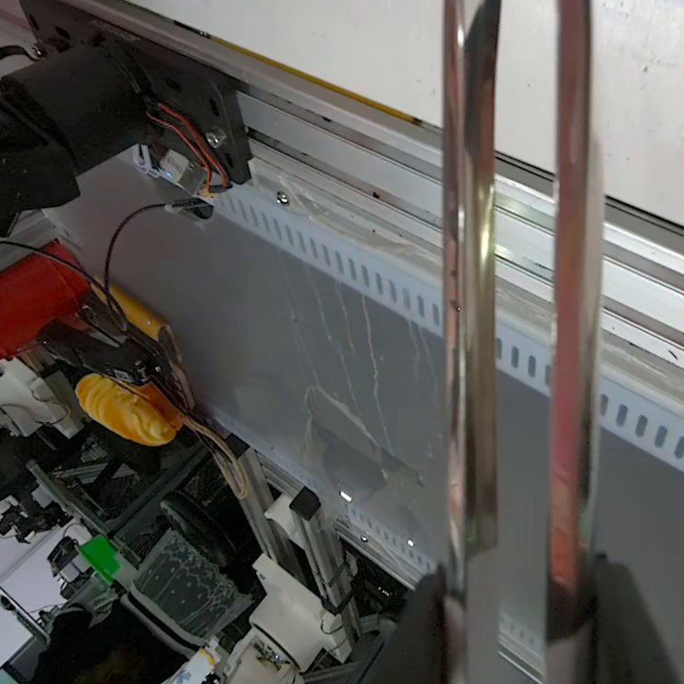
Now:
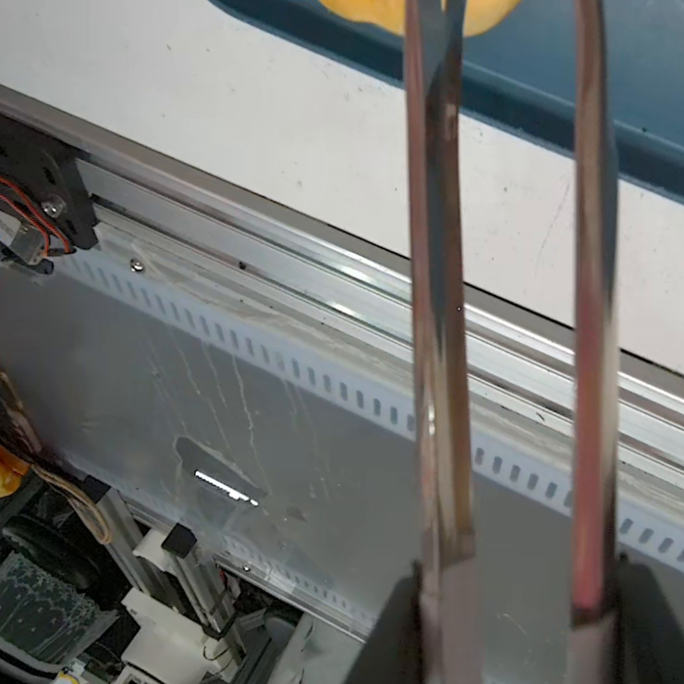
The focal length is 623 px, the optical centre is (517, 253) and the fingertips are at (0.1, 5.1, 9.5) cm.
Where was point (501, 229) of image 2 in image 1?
[639, 121]
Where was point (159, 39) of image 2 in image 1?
out of view
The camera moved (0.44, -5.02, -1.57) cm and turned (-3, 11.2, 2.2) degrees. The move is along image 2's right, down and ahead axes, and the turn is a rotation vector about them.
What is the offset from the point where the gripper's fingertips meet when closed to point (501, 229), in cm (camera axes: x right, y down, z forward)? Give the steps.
Same point in image 1: (639, 121)
Lens distortion: small
With the camera's turn undone = (639, 121) rotated by (3, -11.2, -2.2) degrees = (511, 87)
Shift in y = 87 − 229 = -142 px
Pixels from centre = 87 − 253 = -166 px
Depth = (focal length × move down − pixels from centre × move ahead) ÷ shift = (623 × (-5.02) − (-166) × (-1.57)) ÷ (-142) = (-3127.46 − 260.62) ÷ (-142) = -3388.08 ÷ (-142) = 23.9 cm
Right of the camera = (x − centre x) × depth ÷ focal length = (501 − 517) × 23.9 ÷ 623 = -0.6 cm
Down from the camera = (y − centre y) × depth ÷ focal length = (229 − 253) × 23.9 ÷ 623 = -0.9 cm
Offset = (right, down, depth) − fingertips = (-0.6, -0.9, 23.9) − (0.1, 5.1, 9.5) = (-0.7, -6.0, 14.4) cm
Between the fingers? no
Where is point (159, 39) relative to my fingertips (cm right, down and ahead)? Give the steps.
Same point in image 1: out of view, so can't triangulate
Depth by eye ≈ 25.7 cm
Right of the camera ≈ -14.7 cm
Down from the camera ≈ -8.3 cm
Offset = (right, down, depth) − fingertips = (-14.7, -8.3, 25.7) − (0.1, 5.1, 9.5) = (-14.8, -13.4, 16.2) cm
Between the fingers? no
